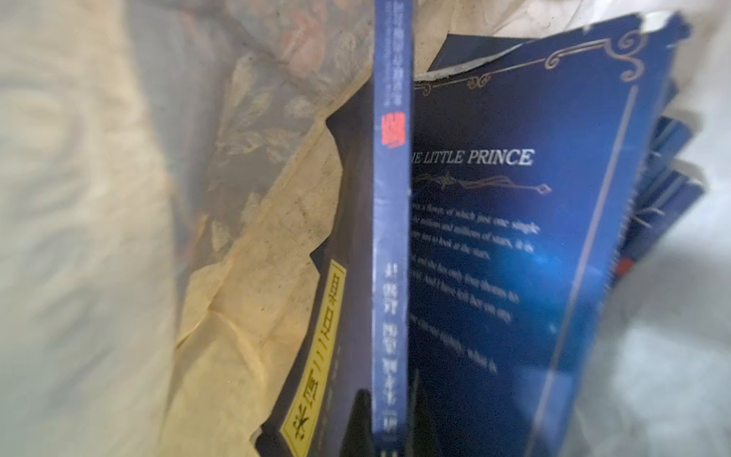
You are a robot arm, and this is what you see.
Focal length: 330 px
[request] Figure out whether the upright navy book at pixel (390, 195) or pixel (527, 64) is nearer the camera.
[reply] The upright navy book at pixel (390, 195)
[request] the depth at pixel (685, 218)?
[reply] About 9.6 centimetres
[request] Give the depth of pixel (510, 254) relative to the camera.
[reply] About 10.0 centimetres
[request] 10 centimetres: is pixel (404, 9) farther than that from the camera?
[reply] No
